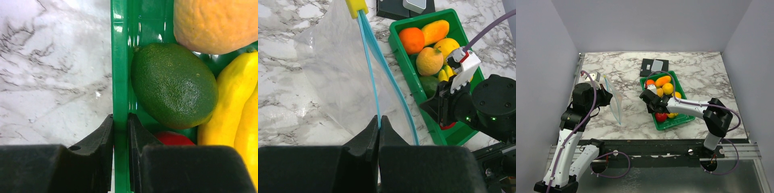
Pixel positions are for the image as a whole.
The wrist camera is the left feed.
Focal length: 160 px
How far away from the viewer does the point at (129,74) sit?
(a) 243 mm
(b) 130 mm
(b)

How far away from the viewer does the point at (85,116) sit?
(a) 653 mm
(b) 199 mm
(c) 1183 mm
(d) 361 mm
(b)

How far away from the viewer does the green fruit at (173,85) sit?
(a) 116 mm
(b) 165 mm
(a)

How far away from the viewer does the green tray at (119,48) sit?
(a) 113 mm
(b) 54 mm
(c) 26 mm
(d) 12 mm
(a)

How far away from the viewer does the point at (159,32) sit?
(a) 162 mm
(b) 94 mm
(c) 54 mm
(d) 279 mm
(a)

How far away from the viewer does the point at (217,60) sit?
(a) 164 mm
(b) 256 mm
(a)

